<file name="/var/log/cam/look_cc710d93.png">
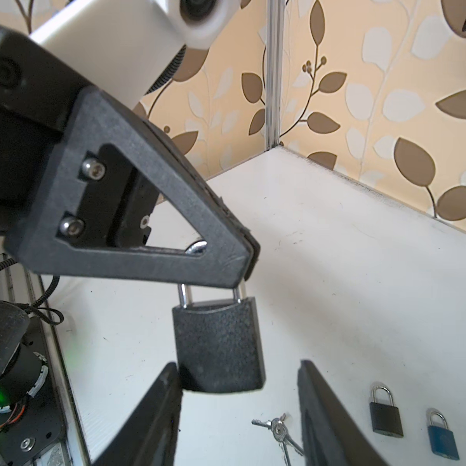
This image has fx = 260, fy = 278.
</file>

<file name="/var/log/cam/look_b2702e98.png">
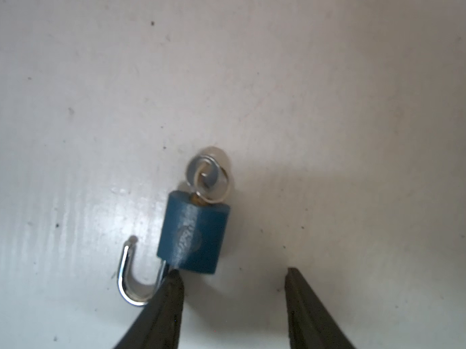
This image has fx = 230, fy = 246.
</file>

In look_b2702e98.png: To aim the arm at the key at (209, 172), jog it 0.9 cm to the left and 3.8 cm up.
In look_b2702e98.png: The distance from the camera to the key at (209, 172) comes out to 9.3 cm.
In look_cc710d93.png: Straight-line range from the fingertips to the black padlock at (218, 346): 1.5 cm.
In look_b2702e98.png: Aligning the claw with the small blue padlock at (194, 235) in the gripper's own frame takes 1.4 cm to the left and 2.3 cm up.
